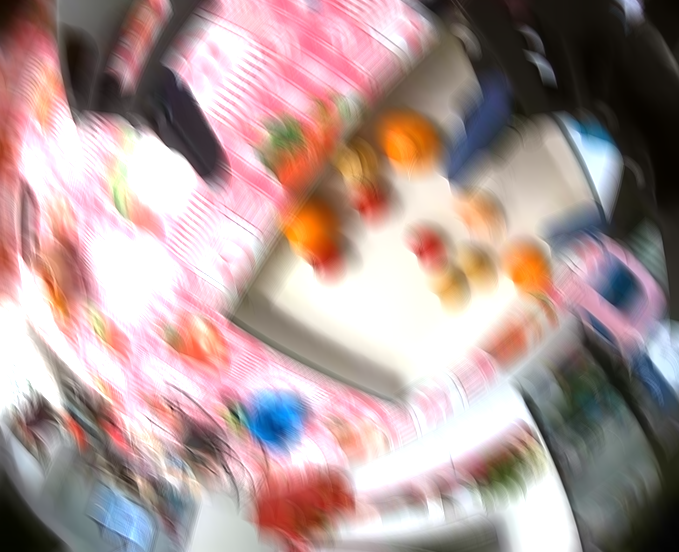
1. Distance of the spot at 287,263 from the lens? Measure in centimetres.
20.7
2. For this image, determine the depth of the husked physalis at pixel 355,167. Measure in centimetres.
15.0
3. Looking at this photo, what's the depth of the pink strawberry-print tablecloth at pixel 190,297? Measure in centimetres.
22.5
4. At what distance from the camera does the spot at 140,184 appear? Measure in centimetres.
17.8
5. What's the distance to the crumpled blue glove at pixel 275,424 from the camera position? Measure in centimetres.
30.0
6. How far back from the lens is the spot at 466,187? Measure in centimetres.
17.5
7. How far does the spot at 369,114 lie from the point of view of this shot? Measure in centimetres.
15.7
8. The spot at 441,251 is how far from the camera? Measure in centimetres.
18.1
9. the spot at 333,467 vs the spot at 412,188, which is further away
spot at 333,467
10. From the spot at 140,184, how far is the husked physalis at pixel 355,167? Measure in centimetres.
18.9
